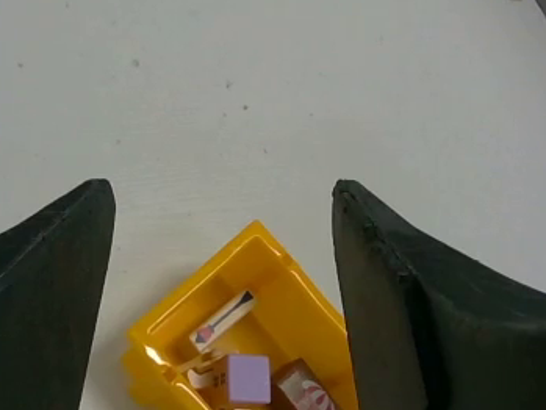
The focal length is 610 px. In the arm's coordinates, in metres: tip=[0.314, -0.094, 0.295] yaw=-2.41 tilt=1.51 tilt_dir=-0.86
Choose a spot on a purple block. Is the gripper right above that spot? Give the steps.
Purple block: pixel (247, 373)
Going straight down, the gripper lands at: (52, 406)
Gap right in the image: about 0.116 m
Gap up in the image: about 0.025 m
Image right, in the arm's axes = (cos(yaw), sin(yaw)) = (cos(-2.41), sin(-2.41)) = (-0.744, -0.668)
Image up, in the arm's axes = (-sin(yaw), cos(yaw)) = (0.668, -0.744)
Move = gap right * image right + gap up * image up = 0.116 * (-0.744, -0.668) + 0.025 * (0.668, -0.744) = (-0.070, -0.096) m
Goal = tip + move = (0.314, -0.094) + (-0.070, -0.096) = (0.244, -0.190) m
Length of the move = sqrt((-0.070)^2 + (-0.096)^2) = 0.119 m
Lined up (within 0.02 m)? 0.119 >= 0.02, so no
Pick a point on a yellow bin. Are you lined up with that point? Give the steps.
Yellow bin: pixel (293, 323)
Going straight down, the gripper lands at: (52, 406)
Gap right in the image: about 0.150 m
Gap up in the image: about 0.060 m
Image right, in the arm's axes = (cos(yaw), sin(yaw)) = (cos(-2.41), sin(-2.41)) = (-0.744, -0.668)
Image up, in the arm's axes = (-sin(yaw), cos(yaw)) = (0.668, -0.744)
Move = gap right * image right + gap up * image up = 0.150 * (-0.744, -0.668) + 0.060 * (0.668, -0.744) = (-0.072, -0.145) m
Goal = tip + move = (0.314, -0.094) + (-0.072, -0.145) = (0.242, -0.239) m
Length of the move = sqrt((-0.072)^2 + (-0.145)^2) = 0.162 m
Lined up (within 0.02 m)? 0.162 >= 0.02, so no
